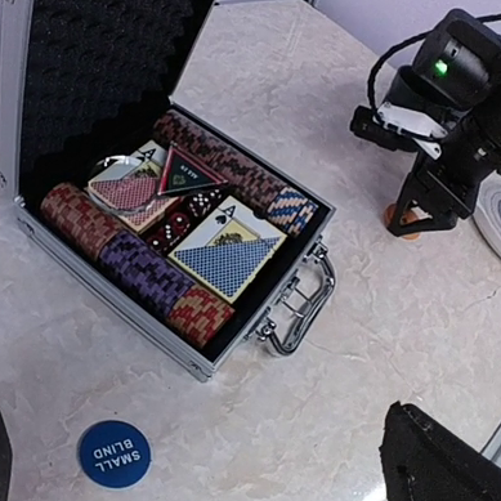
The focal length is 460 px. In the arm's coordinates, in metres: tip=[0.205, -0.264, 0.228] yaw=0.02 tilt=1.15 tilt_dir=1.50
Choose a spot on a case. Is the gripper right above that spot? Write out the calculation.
Case: pixel (102, 13)
Spot straight below the gripper: (128, 499)
Error right in the image: about -0.048 m
Error up in the image: about 0.258 m
Image right, in the arm's axes = (cos(yaw), sin(yaw)) = (cos(0.02), sin(0.02)) = (1.000, 0.020)
Image up, in the arm's axes = (-sin(yaw), cos(yaw)) = (-0.020, 1.000)
Move = error right * image right + error up * image up = -0.048 * (1.000, 0.020) + 0.258 * (-0.020, 1.000) = (-0.053, 0.257) m
New position = tip + move = (0.205, -0.264) + (-0.053, 0.257) = (0.152, -0.007) m
Distance to move = sqrt((-0.053)^2 + 0.257^2) = 0.262 m
Lined up (within 0.02 m)? 0.262 >= 0.02, so no
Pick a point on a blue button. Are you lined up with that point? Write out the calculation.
Blue button: pixel (113, 451)
Spot straight below the gripper: (128, 499)
Error right in the image: about -0.010 m
Error up in the image: about 0.033 m
Image right, in the arm's axes = (cos(yaw), sin(yaw)) = (cos(0.02), sin(0.02)) = (1.000, 0.020)
Image up, in the arm's axes = (-sin(yaw), cos(yaw)) = (-0.020, 1.000)
Move = error right * image right + error up * image up = -0.010 * (1.000, 0.020) + 0.033 * (-0.020, 1.000) = (-0.011, 0.033) m
New position = tip + move = (0.205, -0.264) + (-0.011, 0.033) = (0.194, -0.231) m
Distance to move = sqrt((-0.011)^2 + 0.033^2) = 0.035 m
Lined up (within 0.02 m)? 0.035 >= 0.02, so no
